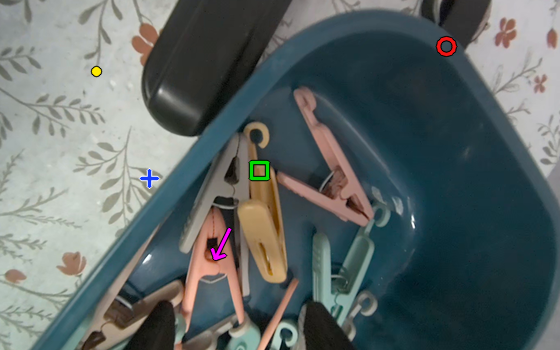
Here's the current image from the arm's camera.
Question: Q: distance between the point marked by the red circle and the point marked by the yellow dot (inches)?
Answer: 5.2 inches

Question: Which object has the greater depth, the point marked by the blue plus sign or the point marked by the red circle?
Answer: The point marked by the blue plus sign

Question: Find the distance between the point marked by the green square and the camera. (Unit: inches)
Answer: 5.3 inches

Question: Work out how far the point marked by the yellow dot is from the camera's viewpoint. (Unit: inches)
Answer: 4.3 inches

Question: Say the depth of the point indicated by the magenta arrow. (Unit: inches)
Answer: 5.2 inches

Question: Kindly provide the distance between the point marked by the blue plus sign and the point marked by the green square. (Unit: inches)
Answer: 2.1 inches

